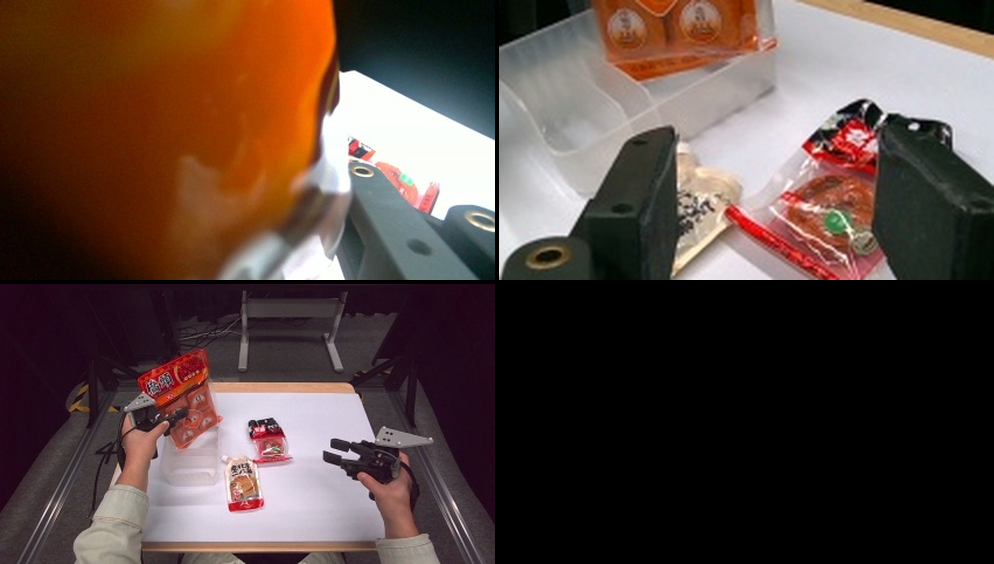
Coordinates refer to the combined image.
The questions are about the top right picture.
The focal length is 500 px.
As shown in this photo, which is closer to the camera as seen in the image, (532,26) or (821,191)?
(821,191)

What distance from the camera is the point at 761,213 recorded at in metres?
0.336

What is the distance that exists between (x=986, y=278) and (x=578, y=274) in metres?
0.057

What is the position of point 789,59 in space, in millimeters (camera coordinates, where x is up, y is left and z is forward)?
(84, -44, 523)

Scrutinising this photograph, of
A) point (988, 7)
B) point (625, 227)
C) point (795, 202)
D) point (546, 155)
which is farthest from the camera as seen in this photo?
point (988, 7)

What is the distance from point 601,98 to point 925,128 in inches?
9.87

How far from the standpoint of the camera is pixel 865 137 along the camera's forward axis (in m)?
0.373

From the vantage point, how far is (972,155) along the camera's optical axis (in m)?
0.367

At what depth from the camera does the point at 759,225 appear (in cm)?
32.9

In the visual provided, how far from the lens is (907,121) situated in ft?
1.227

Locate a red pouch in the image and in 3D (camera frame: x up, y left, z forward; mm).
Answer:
(835, 204), at (-40, -56, 318)

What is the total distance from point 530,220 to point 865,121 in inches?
10.54

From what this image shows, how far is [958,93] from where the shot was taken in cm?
43.1

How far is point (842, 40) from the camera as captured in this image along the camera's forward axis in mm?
539

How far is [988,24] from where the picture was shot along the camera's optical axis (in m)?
1.692

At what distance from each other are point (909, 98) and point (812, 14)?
21.0 centimetres

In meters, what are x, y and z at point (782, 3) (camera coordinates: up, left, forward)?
(0.176, -0.046, 0.646)

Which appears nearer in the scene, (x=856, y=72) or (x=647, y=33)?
(x=647, y=33)
